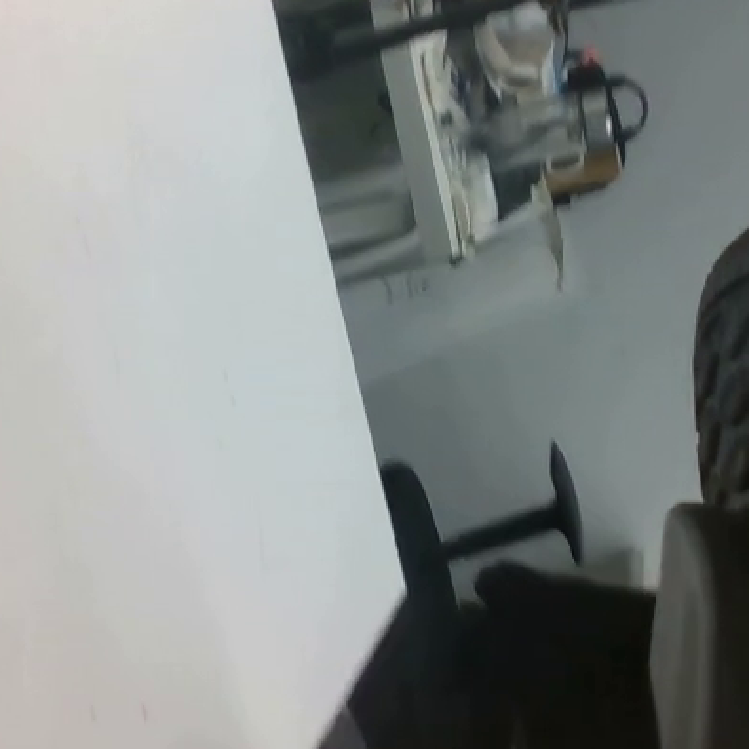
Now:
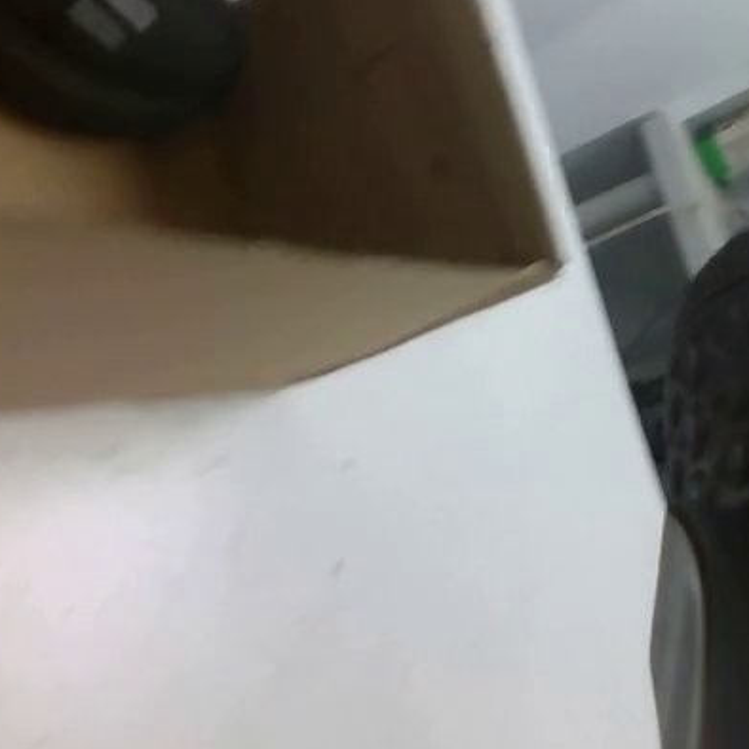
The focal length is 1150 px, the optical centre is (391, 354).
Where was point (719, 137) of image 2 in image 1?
out of view
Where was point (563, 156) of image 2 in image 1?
out of view
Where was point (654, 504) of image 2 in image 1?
[285, 117]
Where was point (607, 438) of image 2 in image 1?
[240, 36]
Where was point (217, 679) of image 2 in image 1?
out of view
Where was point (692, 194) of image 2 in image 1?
out of view
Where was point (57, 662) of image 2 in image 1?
out of view
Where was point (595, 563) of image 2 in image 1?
[217, 166]
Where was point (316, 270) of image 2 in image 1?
out of view
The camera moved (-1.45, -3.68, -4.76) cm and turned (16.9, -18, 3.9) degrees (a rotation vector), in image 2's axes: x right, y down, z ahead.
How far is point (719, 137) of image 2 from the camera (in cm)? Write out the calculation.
Match in image 1: out of view, so can't triangulate
Estimated depth ≈ 140.7 cm
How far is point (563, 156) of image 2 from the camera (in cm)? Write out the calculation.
Match in image 1: out of view, so can't triangulate
Estimated depth ≈ 138.8 cm
